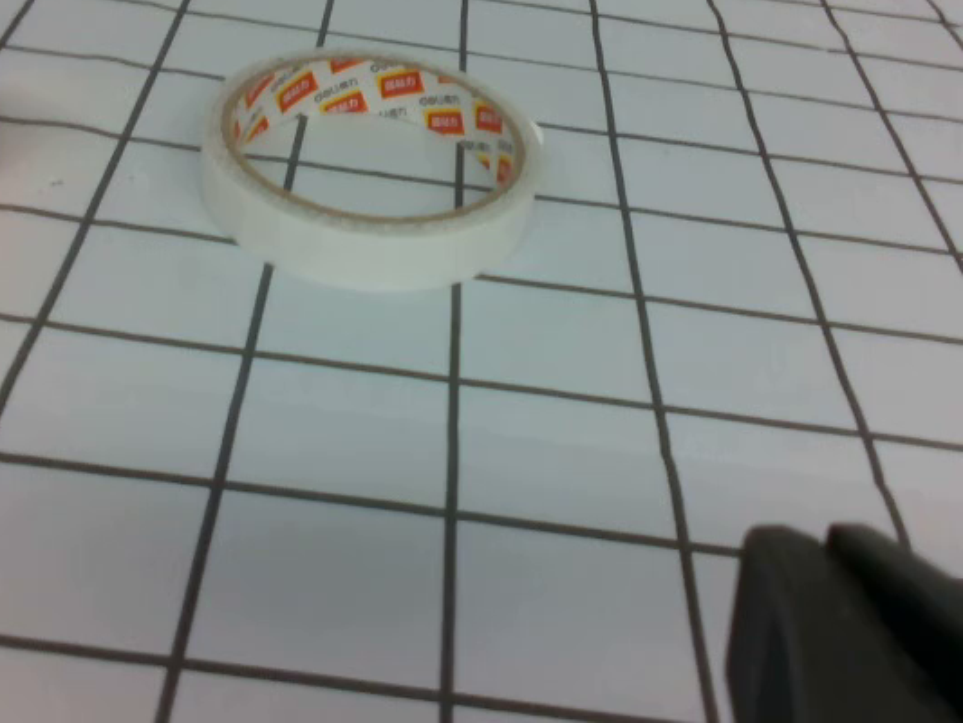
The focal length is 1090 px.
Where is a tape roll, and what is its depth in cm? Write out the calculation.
Pixel: (338, 248)
Endpoints: (205, 144), (534, 196)
Size in pixels = sqrt((534 - 205)^2 + (196 - 144)^2) = 333 px
Real size ≈ 9.4 cm
Depth = focal length * real size / size in pixels = 1090 * 9.4 / 333 = 30.8 cm
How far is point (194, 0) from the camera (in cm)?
40.7
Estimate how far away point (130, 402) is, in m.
0.257
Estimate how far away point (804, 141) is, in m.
0.390
